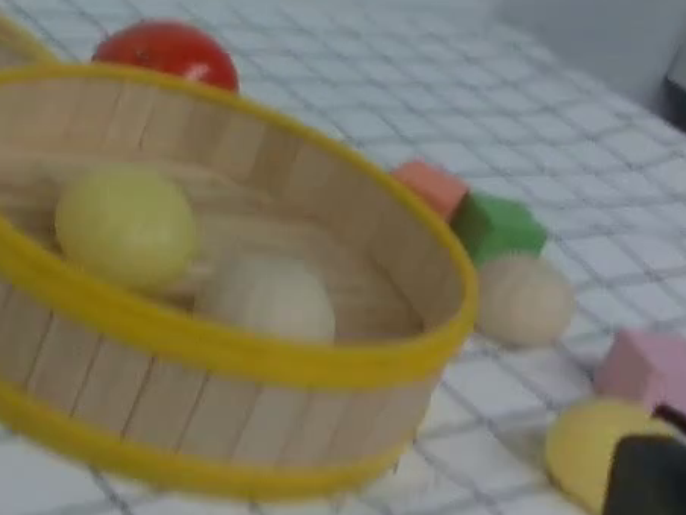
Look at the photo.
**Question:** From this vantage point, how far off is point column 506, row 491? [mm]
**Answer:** 554 millimeters

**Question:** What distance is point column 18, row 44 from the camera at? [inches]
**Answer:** 27.4 inches

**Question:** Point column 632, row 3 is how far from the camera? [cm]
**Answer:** 146.2 centimeters

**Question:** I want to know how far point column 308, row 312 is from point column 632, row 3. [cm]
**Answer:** 107.1 centimeters

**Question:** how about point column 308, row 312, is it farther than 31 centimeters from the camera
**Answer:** yes

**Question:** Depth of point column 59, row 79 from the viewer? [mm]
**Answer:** 566 millimeters

